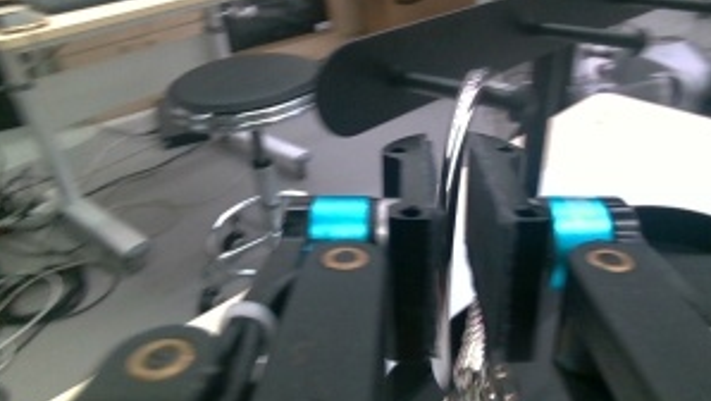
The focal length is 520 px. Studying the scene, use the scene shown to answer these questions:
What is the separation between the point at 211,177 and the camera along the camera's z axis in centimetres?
176.9

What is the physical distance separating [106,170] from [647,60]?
1913 mm

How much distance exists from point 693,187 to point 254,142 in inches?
34.88

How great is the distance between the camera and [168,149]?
1965 millimetres

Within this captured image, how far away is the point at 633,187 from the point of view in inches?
15.90

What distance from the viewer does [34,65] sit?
57.23 inches

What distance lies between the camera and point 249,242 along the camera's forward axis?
4.412 feet

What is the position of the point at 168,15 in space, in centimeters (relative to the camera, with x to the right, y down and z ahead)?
(-41.6, -41.6, 118.2)

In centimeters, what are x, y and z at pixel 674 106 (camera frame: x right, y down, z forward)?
(107.9, -31.8, 164.3)

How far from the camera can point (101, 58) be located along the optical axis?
1.523 m

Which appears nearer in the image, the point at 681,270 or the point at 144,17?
the point at 681,270

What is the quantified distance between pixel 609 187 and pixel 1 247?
1657 mm

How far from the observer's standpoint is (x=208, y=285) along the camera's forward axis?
127.5 cm

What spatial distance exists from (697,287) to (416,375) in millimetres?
161

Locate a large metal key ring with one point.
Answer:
(461, 130)

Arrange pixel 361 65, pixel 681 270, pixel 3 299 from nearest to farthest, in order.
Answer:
pixel 361 65
pixel 681 270
pixel 3 299

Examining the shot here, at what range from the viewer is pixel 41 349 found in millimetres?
1207

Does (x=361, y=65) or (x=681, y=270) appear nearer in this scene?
(x=361, y=65)
